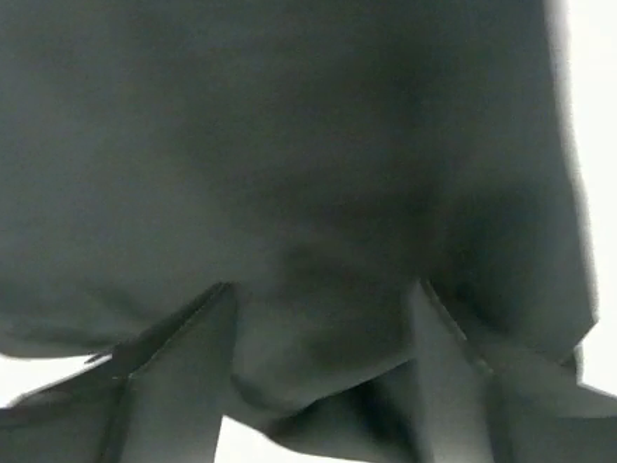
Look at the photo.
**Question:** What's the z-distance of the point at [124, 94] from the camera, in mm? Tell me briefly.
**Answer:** Relative to the camera, the point at [124, 94] sits at a depth of 172 mm.

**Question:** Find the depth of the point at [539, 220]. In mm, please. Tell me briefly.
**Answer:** From where the picture was taken, the point at [539, 220] is about 127 mm away.

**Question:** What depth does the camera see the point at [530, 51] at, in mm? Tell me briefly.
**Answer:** Measured from the camera, the point at [530, 51] is 110 mm away.

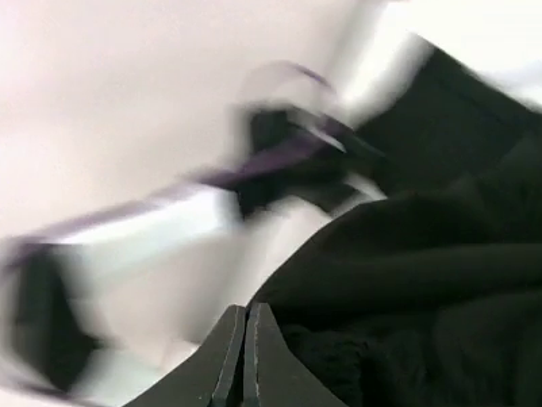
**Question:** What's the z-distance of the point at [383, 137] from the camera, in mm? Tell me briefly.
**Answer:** Relative to the camera, the point at [383, 137] sits at a depth of 724 mm.

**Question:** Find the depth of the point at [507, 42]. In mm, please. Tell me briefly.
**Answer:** From where the picture was taken, the point at [507, 42] is about 794 mm away.

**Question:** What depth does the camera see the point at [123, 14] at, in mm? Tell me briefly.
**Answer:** Measured from the camera, the point at [123, 14] is 741 mm away.

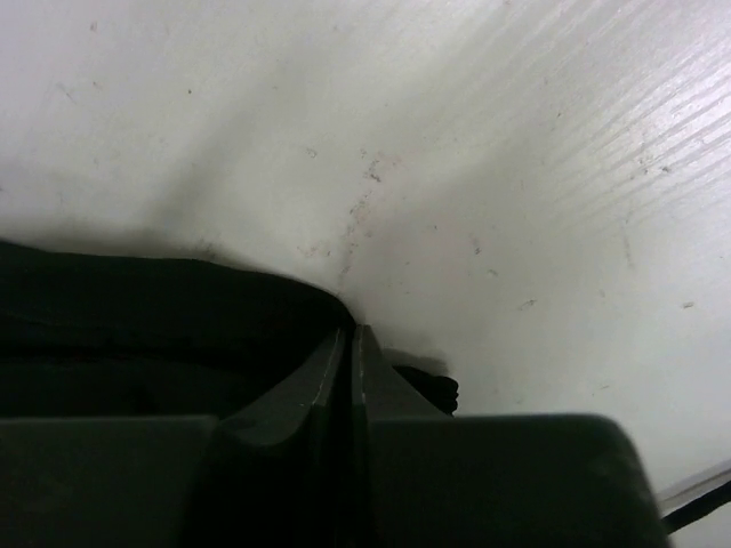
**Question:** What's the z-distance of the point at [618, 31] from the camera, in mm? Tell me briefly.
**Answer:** Relative to the camera, the point at [618, 31] sits at a depth of 93 mm.

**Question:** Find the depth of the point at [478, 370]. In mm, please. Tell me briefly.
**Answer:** From where the picture was taken, the point at [478, 370] is about 149 mm away.

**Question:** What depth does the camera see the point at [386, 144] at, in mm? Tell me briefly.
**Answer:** Measured from the camera, the point at [386, 144] is 116 mm away.

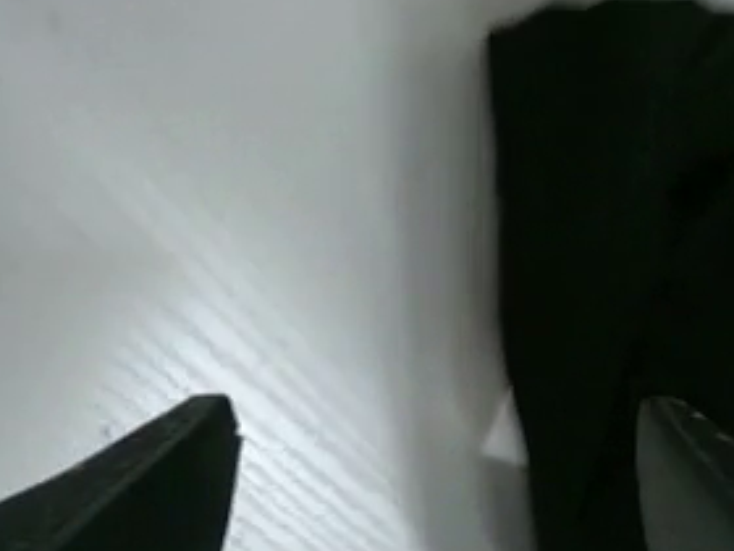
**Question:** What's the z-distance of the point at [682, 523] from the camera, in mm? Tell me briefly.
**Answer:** Relative to the camera, the point at [682, 523] sits at a depth of 119 mm.

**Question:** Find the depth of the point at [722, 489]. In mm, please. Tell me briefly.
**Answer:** From where the picture was taken, the point at [722, 489] is about 101 mm away.

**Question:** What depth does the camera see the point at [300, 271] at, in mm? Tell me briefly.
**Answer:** Measured from the camera, the point at [300, 271] is 229 mm away.

